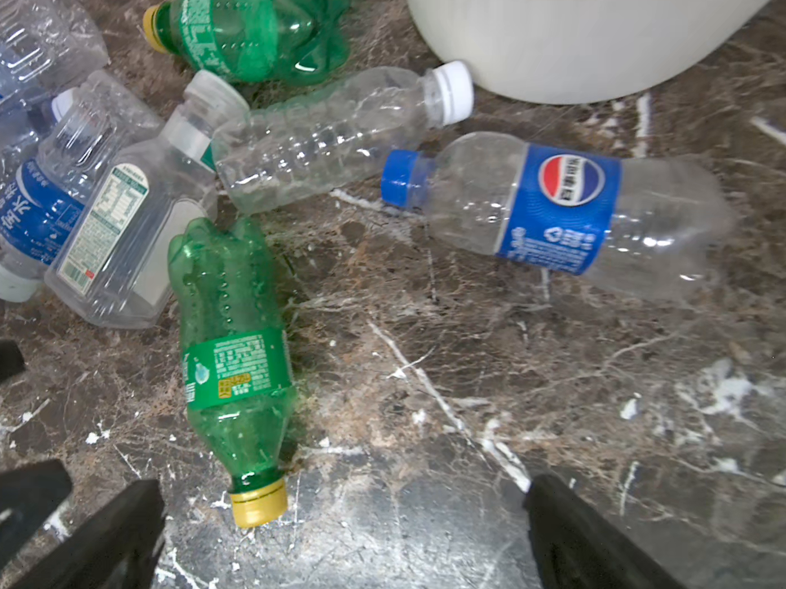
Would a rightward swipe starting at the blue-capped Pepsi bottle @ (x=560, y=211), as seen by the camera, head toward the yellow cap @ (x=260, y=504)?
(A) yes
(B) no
B
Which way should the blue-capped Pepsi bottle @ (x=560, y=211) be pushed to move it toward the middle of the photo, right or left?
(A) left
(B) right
A
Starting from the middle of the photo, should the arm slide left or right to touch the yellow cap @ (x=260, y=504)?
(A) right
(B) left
B
